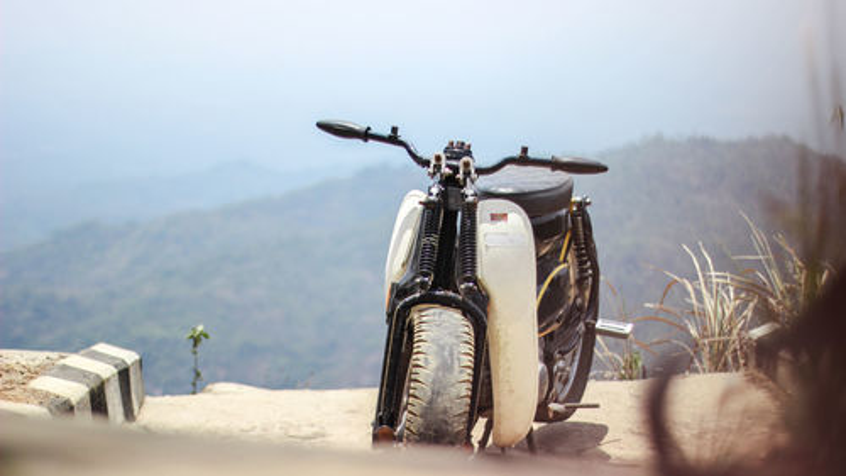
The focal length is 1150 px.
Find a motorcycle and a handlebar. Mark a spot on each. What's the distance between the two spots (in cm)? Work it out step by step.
Motorcycle: pixel (486, 297), depth ≈ 282.1 cm
Handlebar: pixel (422, 161), depth ≈ 299.2 cm
Difference across the image ≈ 37.7 cm
Depth difference = 299.2 − 282.1 = 17.1 cm
Distance = √(difference across the image² + depth difference²) = √(37.7² + 17.1²) = 41.4 cm
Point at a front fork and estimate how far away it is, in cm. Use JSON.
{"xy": [437, 292], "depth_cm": 275.4}
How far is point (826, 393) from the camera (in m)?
1.433
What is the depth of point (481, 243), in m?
2.870
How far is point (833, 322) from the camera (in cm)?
142.5
